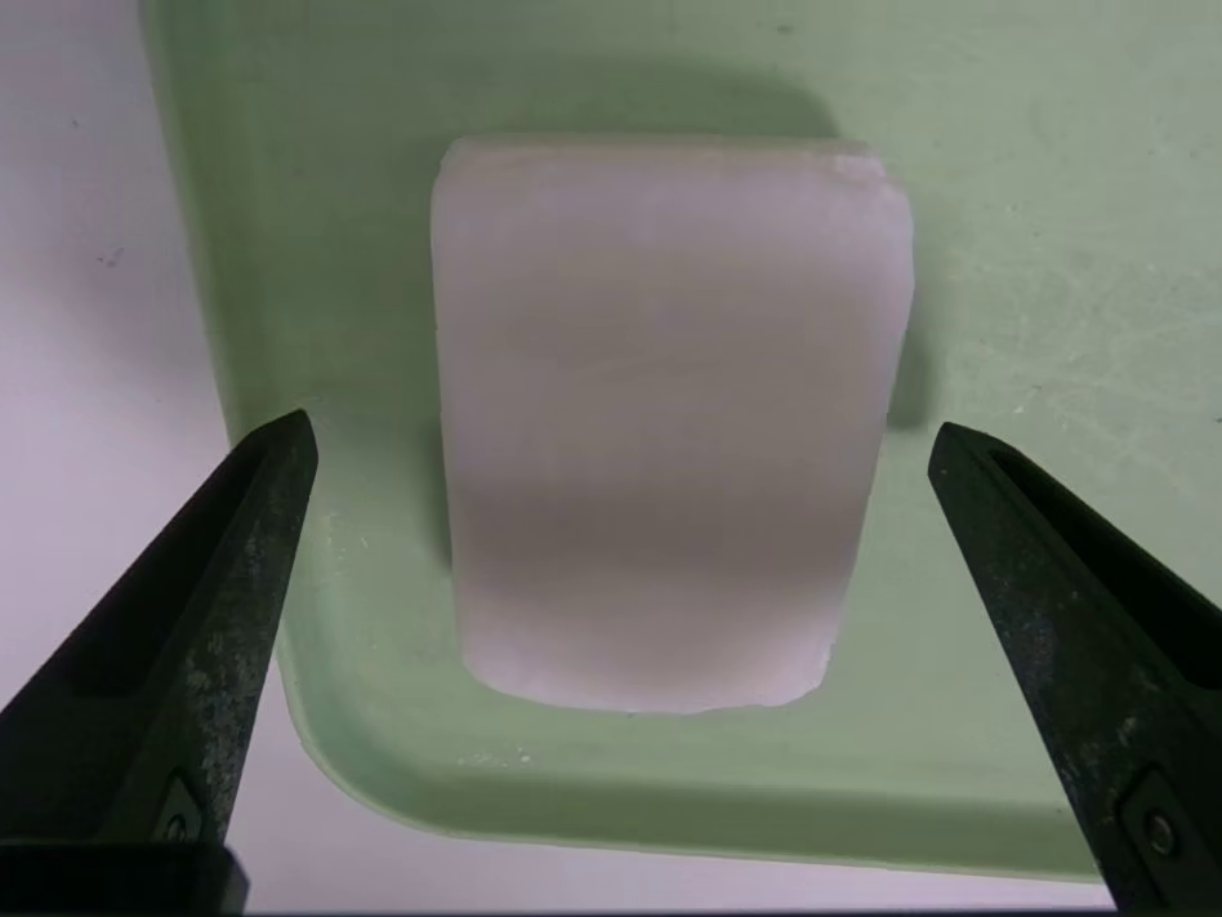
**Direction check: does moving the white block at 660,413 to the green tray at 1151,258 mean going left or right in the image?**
right

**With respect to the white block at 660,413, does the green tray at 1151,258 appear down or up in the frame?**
up

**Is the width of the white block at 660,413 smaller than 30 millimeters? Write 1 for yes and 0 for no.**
0

